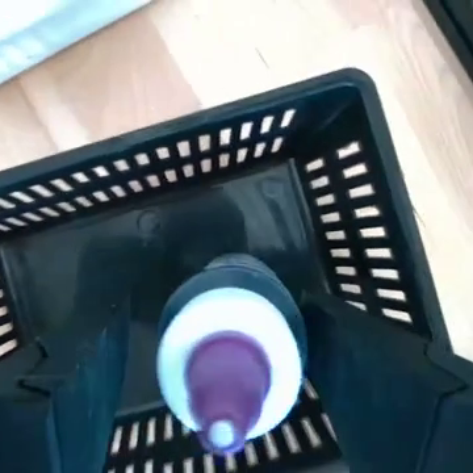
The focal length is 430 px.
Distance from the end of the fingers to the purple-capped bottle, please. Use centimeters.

4.0cm

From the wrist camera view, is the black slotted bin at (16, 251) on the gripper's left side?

yep

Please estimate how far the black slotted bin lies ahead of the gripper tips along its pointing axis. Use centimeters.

6.7cm

